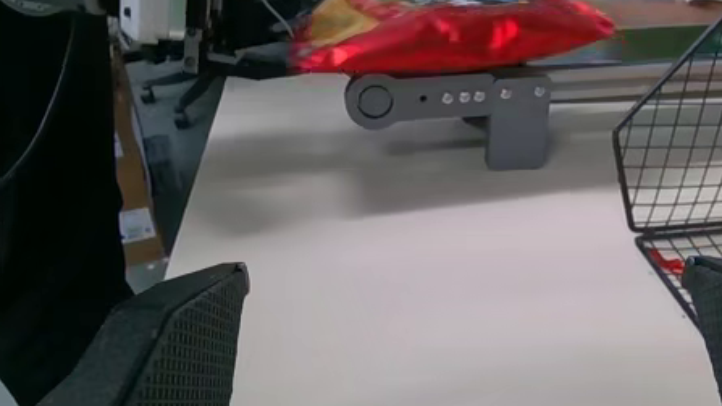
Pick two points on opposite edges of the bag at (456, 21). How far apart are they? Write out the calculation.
Real size: about 20.2 cm
Endpoints: (299, 41), (591, 5)
Size in pixels = sqrt((591 - 299)^2 + (41 - 5)^2) = 294 px
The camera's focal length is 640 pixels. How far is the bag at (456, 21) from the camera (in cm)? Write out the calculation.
Depth = focal length * real size / size in pixels = 640 * 20.2 / 294 = 44.0 cm
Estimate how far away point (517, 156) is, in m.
0.45
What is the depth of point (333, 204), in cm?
42.7
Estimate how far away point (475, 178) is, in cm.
45.3
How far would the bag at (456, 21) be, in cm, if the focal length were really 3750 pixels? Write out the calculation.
Depth = focal length * real size / size in pixels = 3750 * 20.2 / 294 = 257.7 cm
